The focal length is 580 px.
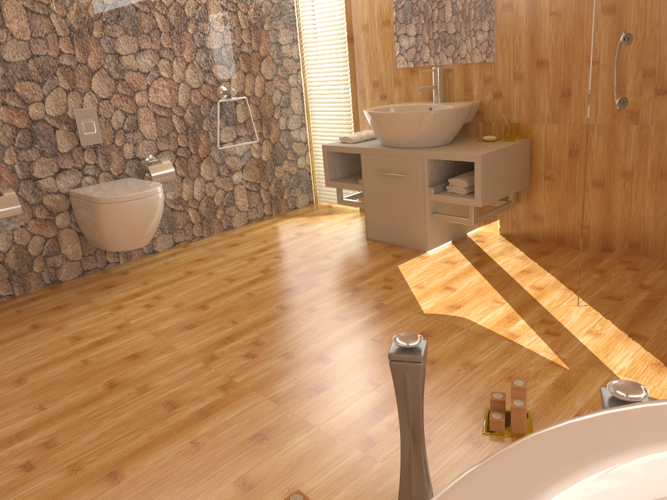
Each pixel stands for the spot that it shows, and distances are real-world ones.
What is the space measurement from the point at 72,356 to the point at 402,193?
1867 mm

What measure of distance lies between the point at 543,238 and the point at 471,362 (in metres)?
1.45

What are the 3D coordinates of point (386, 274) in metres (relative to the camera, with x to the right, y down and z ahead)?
(0.27, 0.13, 2.98)

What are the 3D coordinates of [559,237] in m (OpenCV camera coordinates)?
(1.25, -0.07, 3.20)

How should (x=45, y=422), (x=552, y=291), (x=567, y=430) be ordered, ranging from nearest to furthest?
(x=567, y=430) < (x=45, y=422) < (x=552, y=291)

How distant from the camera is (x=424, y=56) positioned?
3480 millimetres

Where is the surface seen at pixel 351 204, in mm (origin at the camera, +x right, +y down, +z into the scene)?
(112, -288, 3618)

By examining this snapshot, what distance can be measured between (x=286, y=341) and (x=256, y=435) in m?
0.62

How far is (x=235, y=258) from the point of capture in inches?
136

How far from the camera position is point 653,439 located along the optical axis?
583 millimetres

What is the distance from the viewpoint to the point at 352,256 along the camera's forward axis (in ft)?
10.8

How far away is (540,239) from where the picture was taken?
3.28 metres

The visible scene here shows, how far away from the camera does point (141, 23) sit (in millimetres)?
3333

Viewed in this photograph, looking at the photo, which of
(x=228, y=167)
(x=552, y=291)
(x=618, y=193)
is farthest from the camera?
(x=228, y=167)

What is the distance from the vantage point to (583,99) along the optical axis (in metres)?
2.90

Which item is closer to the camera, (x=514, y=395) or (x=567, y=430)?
(x=567, y=430)

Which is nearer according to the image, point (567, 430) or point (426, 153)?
point (567, 430)

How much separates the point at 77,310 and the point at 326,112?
2247 mm

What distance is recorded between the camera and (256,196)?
4.13 m

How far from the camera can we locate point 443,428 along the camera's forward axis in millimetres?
1738

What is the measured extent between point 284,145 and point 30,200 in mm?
1772

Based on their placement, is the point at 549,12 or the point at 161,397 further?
the point at 549,12

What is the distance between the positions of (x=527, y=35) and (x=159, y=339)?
237cm
